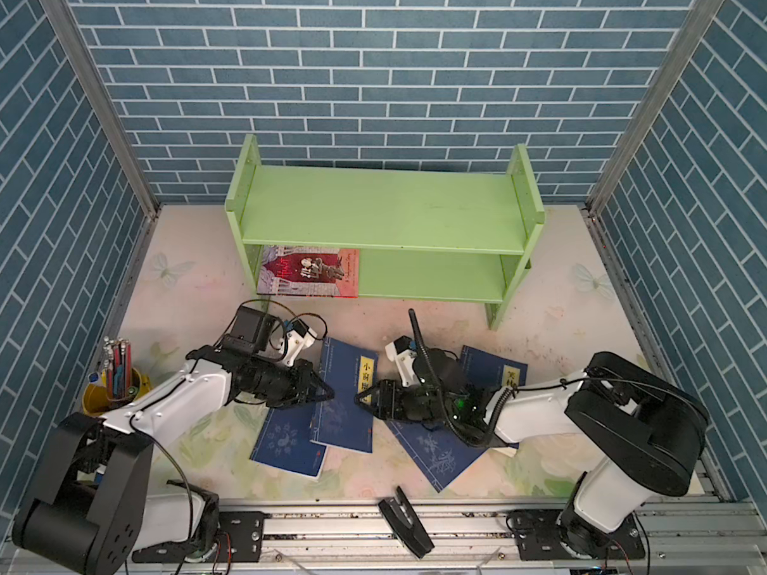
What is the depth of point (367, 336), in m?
1.00
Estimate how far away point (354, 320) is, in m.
1.02
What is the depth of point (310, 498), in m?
0.80
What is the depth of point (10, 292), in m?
0.77
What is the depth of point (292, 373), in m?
0.77
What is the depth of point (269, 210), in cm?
85.2
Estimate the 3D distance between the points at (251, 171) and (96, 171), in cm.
38.8
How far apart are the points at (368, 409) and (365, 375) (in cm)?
8.9
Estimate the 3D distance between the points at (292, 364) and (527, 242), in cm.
44.2
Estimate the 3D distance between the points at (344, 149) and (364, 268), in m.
0.34
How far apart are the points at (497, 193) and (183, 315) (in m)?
0.72
